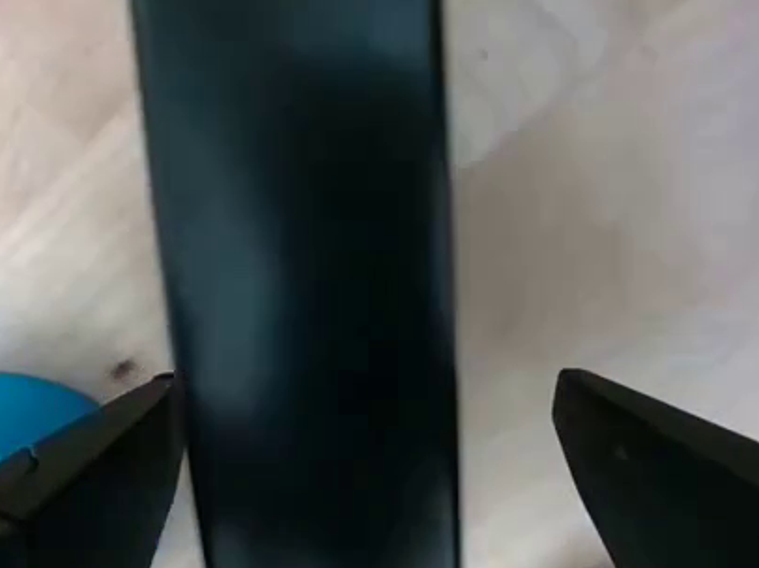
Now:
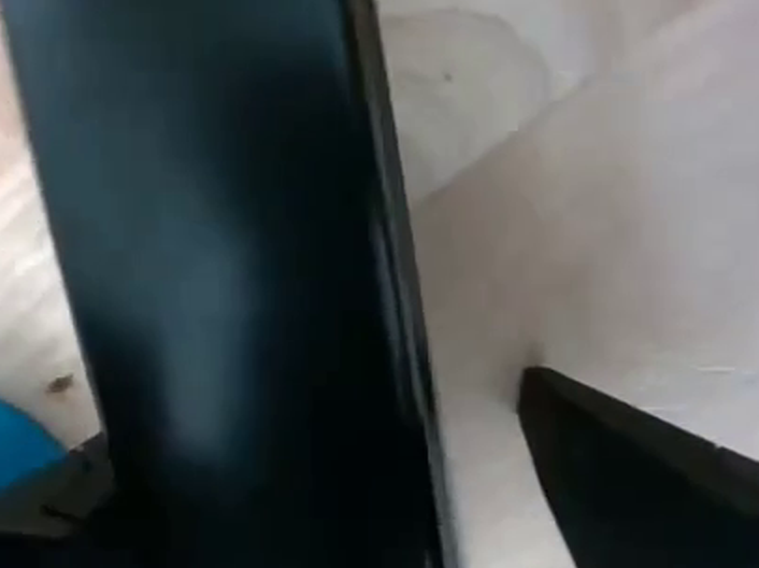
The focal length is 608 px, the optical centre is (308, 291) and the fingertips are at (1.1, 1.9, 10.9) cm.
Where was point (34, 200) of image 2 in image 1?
[113, 190]
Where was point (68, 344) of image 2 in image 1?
[134, 328]
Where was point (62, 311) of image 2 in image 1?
[130, 295]
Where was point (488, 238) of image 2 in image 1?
[520, 204]
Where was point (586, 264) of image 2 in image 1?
[610, 231]
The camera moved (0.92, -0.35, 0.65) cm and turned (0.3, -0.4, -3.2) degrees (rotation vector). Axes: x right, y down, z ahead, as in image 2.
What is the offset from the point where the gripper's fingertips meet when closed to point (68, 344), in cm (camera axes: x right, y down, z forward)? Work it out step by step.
Match in image 1: (134, 328)
Lens distortion: small
With the camera's turn undone = (134, 328) rotated by (-0.3, 0.4, 3.2) degrees = (137, 321)
Disparity in x = 137 − 68 = 69 px
Pixels from centre = 137 − 308 = -171 px
Depth = (focal length × move right − pixels from centre × move ahead) ÷ disparity = (608 × 0.92 − (-171) × 0.65) ÷ 69 = (559.36 − (-111.15)) ÷ 69 = 670.51 ÷ 69 = 9.7 cm
Right of the camera = (x − centre x) × depth ÷ focal length = (68 − 308) × 9.7 ÷ 608 = -3.8 cm
Down from the camera = (y − centre y) × depth ÷ focal length = (344 − 291) × 9.7 ÷ 608 = 0.8 cm
From the fingertips = (right, down, depth) − fingertips = (-3.8, 0.8, 9.7) − (1.1, 1.9, 10.9) = (-4.9, -1.1, -1.2) cm
If I closed now, would that point be between the fingertips? maybe
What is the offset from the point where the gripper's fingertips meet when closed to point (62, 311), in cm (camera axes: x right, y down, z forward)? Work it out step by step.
Match in image 1: (130, 295)
Lens distortion: small
With the camera's turn undone = (130, 295) rotated by (-0.3, 0.4, 3.2) degrees = (135, 288)
Disparity in x = 135 − 62 = 73 px
Pixels from centre = 135 − 308 = -173 px
Depth = (focal length × move right − pixels from centre × move ahead) ÷ disparity = (608 × 0.92 − (-173) × 0.65) ÷ 73 = (559.36 − (-112.45)) ÷ 73 = 671.81 ÷ 73 = 9.2 cm
Right of the camera = (x − centre x) × depth ÷ focal length = (62 − 308) × 9.2 ÷ 608 = -3.7 cm
Down from the camera = (y − centre y) × depth ÷ focal length = (311 − 291) × 9.2 ÷ 608 = 0.3 cm
From the fingertips = (right, down, depth) − fingertips = (-3.7, 0.3, 9.2) − (1.1, 1.9, 10.9) = (-4.8, -1.6, -1.7) cm
If I closed now, would that point be between the fingertips? no
